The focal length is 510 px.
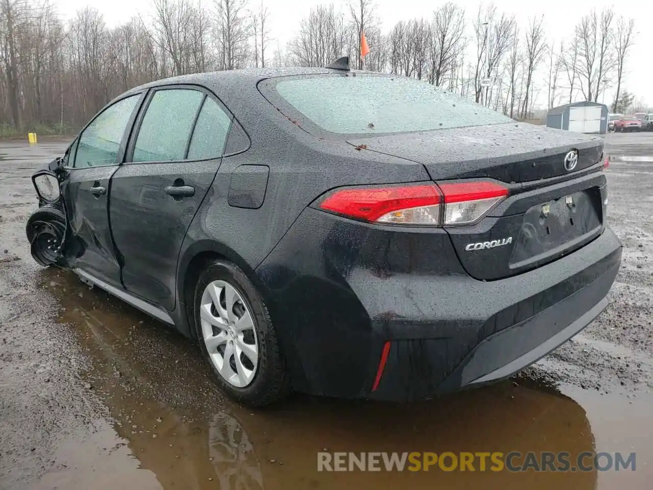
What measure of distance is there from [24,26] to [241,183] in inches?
1925

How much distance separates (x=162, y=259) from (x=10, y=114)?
51417mm

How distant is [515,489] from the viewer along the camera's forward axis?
80.2 inches

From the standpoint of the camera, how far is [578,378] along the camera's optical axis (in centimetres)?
282

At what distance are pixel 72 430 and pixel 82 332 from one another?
4.11ft

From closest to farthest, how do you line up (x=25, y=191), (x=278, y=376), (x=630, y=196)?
1. (x=278, y=376)
2. (x=630, y=196)
3. (x=25, y=191)

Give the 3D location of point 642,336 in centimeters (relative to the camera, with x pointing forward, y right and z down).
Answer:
(329, 202, 58)

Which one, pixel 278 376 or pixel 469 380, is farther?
pixel 278 376

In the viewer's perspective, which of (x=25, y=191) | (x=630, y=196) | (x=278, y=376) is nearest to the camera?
(x=278, y=376)

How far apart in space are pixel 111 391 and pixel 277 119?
67.8 inches

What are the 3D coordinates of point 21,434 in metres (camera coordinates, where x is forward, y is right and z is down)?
(2.42, -1.43, 0.89)

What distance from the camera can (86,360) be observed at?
3.17 metres

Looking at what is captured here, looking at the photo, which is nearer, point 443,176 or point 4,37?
point 443,176

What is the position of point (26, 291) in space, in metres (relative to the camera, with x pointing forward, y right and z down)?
(4.42, -2.57, 0.40)

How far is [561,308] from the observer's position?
7.21 feet

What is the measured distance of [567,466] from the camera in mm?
2162

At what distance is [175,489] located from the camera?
2.07m

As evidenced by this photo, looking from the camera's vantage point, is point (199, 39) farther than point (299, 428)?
Yes

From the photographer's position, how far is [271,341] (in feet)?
7.43

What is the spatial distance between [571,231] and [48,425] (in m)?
2.64

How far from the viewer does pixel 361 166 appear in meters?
1.99

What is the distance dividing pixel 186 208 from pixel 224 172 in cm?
33

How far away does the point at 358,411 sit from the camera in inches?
102
